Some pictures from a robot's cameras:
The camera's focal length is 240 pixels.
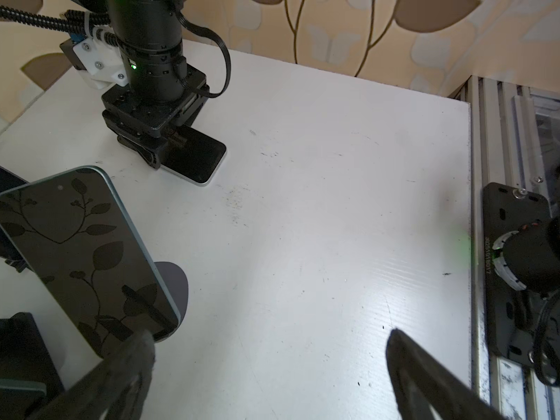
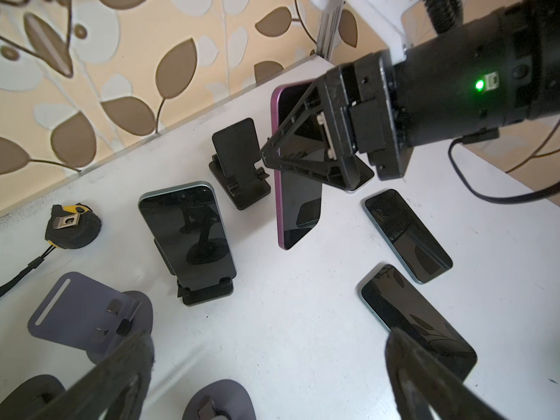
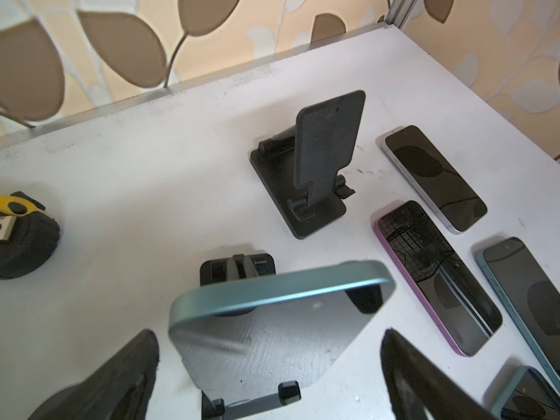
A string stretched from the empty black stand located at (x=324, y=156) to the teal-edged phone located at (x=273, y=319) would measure 16.1 cm.
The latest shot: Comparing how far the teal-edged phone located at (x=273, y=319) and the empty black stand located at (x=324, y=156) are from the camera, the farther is the empty black stand.
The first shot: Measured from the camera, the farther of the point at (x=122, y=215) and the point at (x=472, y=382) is the point at (x=472, y=382).
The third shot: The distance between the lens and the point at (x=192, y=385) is 18.2 cm.
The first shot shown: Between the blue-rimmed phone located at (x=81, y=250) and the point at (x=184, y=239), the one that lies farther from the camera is the point at (x=184, y=239).
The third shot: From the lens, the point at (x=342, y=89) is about 37.3 cm away.
